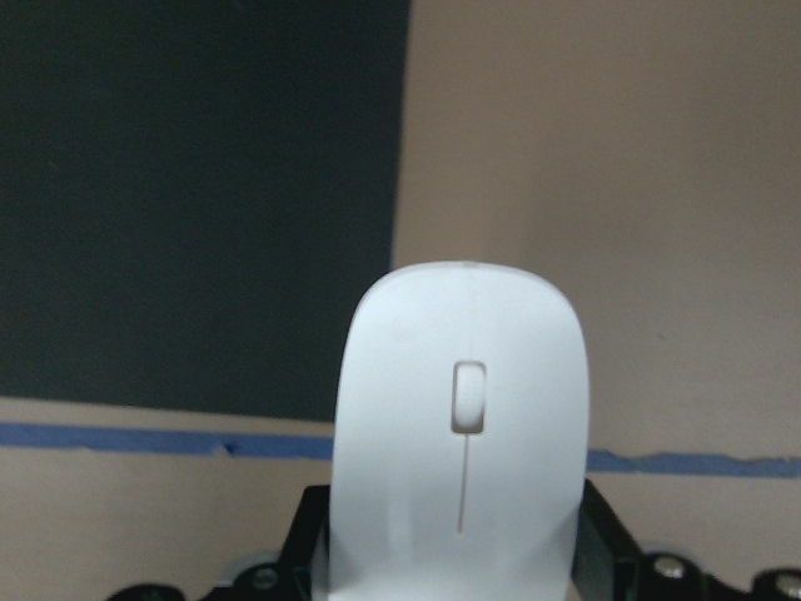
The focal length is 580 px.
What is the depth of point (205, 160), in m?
0.21
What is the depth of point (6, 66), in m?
0.21
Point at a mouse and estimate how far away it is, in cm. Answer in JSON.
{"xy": [463, 397], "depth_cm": 12.9}
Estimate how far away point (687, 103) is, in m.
0.23
